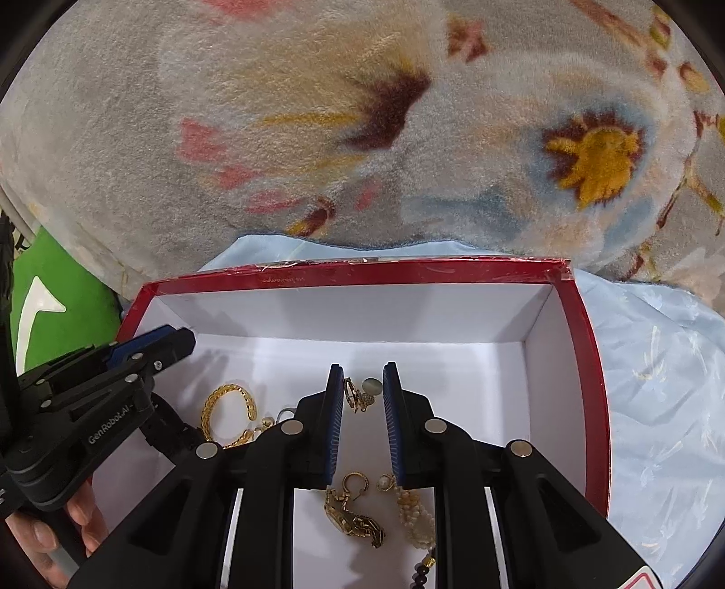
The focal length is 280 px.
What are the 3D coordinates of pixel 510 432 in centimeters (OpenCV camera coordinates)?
(9.6, 8.4, 15.3)

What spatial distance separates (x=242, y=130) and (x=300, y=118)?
1.45 inches

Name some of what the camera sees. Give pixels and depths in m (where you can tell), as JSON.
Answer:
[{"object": "pale round disc", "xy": [373, 387], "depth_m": 0.192}, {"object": "grey floral fleece blanket", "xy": [317, 137], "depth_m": 0.131}, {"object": "cream pearl bracelet", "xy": [415, 512]}, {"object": "open gold chain cuff", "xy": [227, 414]}, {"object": "gold link watch", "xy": [351, 518], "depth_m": 0.141}]

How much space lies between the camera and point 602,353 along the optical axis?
150mm

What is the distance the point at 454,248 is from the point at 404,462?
0.163 meters

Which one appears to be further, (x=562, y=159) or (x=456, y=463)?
(x=562, y=159)

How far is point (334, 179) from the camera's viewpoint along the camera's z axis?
0.516 feet

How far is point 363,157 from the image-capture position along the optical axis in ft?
0.464

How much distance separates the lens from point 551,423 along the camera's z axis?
0.119 m

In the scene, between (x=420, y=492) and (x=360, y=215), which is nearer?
(x=420, y=492)

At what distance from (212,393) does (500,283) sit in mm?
244

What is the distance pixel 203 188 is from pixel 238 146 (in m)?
0.056

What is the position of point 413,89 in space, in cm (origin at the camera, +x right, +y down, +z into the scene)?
(2.3, -10.0, 10.1)

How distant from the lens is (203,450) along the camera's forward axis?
62 mm

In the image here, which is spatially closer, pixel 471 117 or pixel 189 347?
pixel 471 117

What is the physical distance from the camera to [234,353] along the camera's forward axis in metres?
0.242

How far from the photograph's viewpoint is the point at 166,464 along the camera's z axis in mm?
184

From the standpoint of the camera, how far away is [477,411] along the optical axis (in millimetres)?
168
